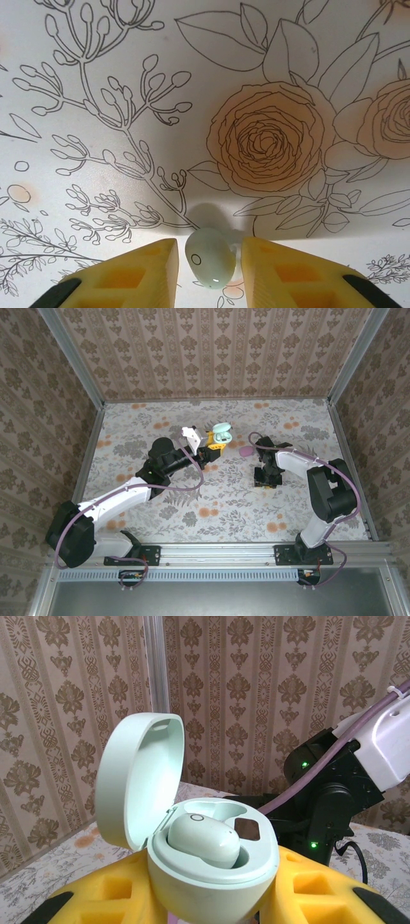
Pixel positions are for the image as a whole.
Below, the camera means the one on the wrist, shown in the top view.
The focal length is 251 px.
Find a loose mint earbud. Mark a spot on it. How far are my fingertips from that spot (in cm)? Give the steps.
Where the fingertips would meet: pixel (210, 249), depth ≈ 9.3 cm
Loose mint earbud: pixel (209, 259), depth ≈ 9.1 cm
Forward = object depth − fingertip depth = 9.1 − 9.3 = -0.2 cm
Right of the fingertips ≈ 0.0 cm
Down from the fingertips ≈ 0.3 cm
Distance = √(forward² + right² + down²) = √((-0.2)² + 0.0² + 0.3²) = 0.4 cm
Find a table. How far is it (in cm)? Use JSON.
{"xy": [96, 52], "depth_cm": 7.2}
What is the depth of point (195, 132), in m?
0.081
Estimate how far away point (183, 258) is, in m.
0.106
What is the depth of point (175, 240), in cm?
8.7
